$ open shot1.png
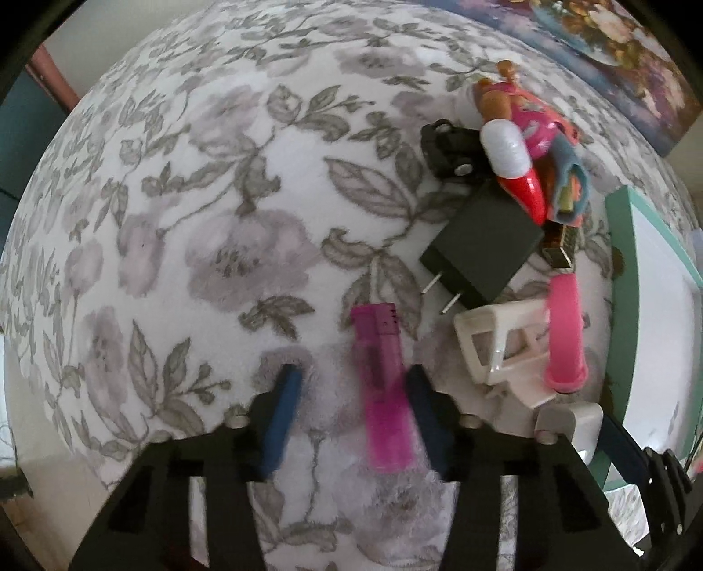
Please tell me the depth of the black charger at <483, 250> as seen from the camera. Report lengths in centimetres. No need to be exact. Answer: 11 centimetres.
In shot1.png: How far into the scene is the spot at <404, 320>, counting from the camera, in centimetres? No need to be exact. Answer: 13 centimetres.
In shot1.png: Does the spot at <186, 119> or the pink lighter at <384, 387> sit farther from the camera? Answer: That would be the spot at <186, 119>.
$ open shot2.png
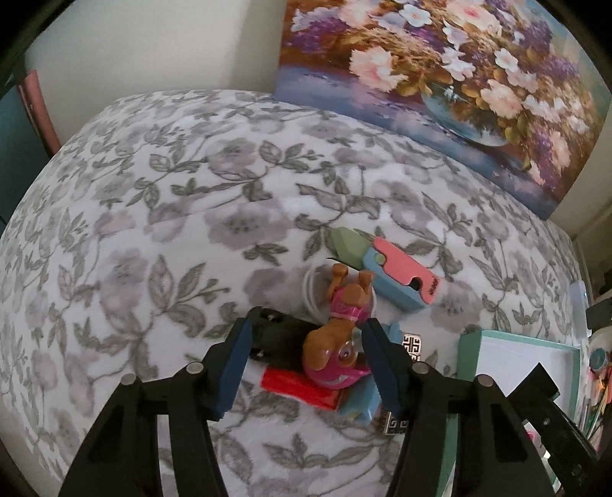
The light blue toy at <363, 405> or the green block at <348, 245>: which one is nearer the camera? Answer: The light blue toy is the nearer one.
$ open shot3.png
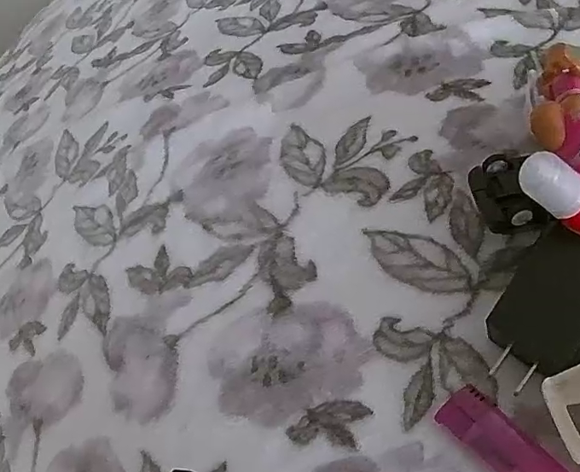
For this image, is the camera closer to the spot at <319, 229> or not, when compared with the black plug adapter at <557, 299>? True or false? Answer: False.
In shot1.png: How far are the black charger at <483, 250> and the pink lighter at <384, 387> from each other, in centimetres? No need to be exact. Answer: Around 7 centimetres.
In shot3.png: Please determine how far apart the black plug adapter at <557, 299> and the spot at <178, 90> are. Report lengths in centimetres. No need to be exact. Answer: The distance is about 30 centimetres.
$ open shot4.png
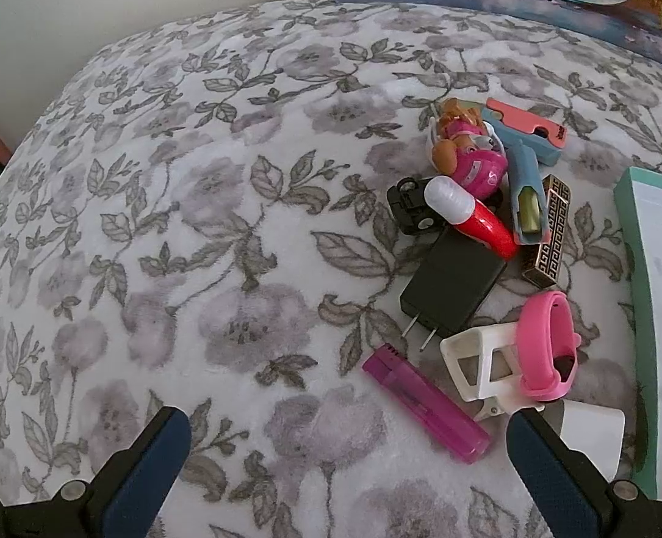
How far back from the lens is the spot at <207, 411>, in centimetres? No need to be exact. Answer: Somewhere near 21 centimetres.
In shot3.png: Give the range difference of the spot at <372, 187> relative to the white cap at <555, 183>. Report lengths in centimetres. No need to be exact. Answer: The spot at <372, 187> sits 10 centimetres further back.
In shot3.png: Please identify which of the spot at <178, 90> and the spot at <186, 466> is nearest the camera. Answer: Looks like the spot at <186, 466>.
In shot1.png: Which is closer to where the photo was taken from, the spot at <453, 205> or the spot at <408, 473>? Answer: The spot at <408, 473> is in front.
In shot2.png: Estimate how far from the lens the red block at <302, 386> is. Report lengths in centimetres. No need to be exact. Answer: The red block at <302, 386> sits about 13 centimetres away.
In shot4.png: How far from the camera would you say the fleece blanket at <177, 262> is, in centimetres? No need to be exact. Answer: Maybe 26 centimetres.
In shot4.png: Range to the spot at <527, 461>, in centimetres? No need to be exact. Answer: 9 centimetres.
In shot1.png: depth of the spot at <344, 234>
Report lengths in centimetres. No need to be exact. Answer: That's 13 centimetres.
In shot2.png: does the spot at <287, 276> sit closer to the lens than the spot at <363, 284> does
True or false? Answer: False.
